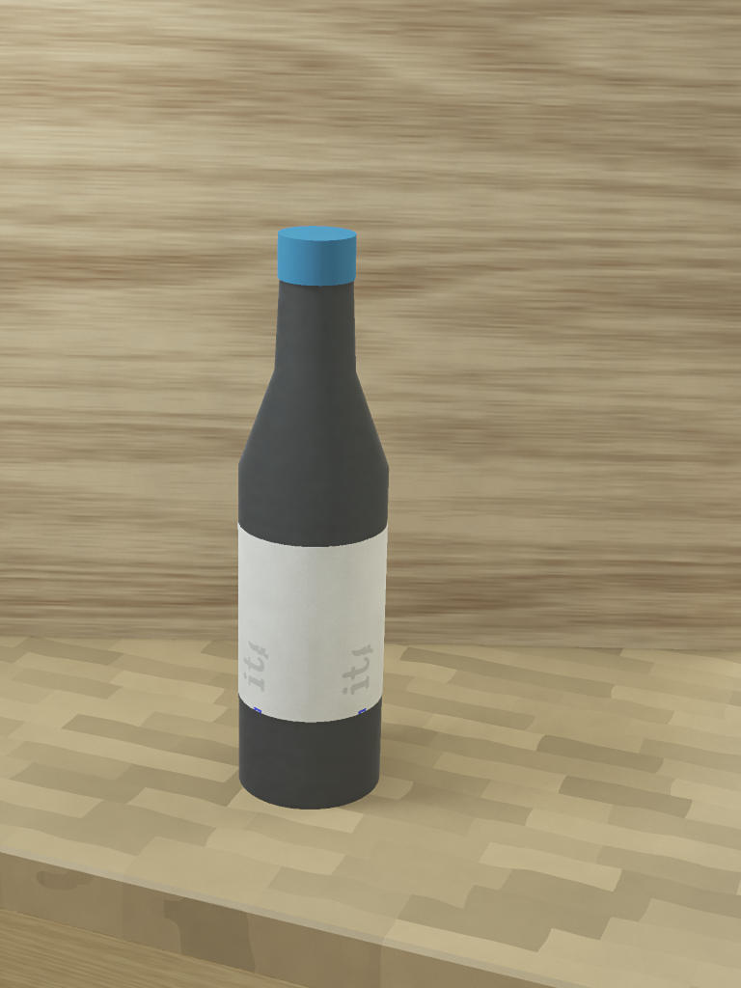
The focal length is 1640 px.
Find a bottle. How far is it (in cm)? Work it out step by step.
Pixel: (312, 547)
Endpoints: (313, 226), (313, 809)
Apparent span = 809 - 226 = 583 px
Actual span ≈ 23.5 cm
Distance = focal length × actual span / apparent span = 1640 × 23.5 / 583 = 66.1 cm
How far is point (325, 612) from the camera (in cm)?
64.3
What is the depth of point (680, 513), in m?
0.803
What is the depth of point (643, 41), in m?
0.729
